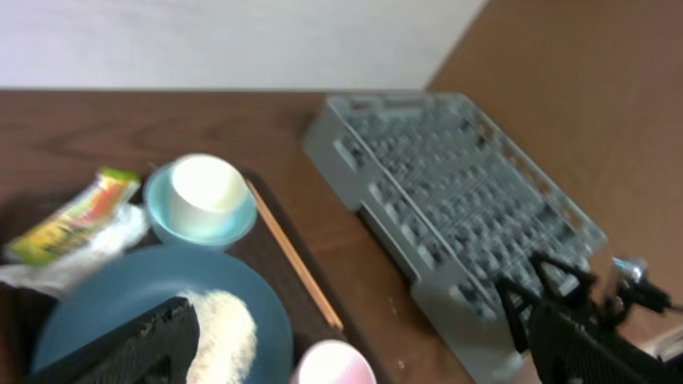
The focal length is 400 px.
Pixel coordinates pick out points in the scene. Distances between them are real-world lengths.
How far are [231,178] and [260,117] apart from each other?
0.275 metres

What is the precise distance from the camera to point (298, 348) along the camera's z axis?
0.447 meters

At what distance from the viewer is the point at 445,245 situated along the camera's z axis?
20.99 inches

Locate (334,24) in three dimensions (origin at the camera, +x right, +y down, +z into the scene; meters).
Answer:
(-0.012, -0.312, 0.733)

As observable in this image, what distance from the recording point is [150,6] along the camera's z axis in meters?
0.519

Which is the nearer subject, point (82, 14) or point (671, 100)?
point (82, 14)

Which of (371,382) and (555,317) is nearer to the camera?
(555,317)

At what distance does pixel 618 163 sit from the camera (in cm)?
80.8

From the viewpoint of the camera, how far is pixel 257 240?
51.9 centimetres

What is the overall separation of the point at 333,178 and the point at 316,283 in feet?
0.652

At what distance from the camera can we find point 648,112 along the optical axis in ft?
2.490

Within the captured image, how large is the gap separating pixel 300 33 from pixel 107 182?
1.360 ft

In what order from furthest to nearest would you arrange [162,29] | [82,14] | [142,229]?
1. [162,29]
2. [82,14]
3. [142,229]

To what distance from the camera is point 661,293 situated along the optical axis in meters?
0.352

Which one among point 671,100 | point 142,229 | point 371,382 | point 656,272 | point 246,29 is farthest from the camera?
point 656,272

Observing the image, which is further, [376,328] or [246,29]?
[246,29]

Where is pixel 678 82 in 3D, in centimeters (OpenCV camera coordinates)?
(65.1, -21.2, 71.8)

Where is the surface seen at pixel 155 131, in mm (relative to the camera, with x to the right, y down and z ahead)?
(-262, -86, 570)

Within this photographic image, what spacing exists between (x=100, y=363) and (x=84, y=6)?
544mm

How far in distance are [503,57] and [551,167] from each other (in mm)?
295

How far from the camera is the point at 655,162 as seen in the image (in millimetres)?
762

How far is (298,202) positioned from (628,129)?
2.314ft

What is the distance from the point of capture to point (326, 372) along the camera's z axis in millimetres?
363
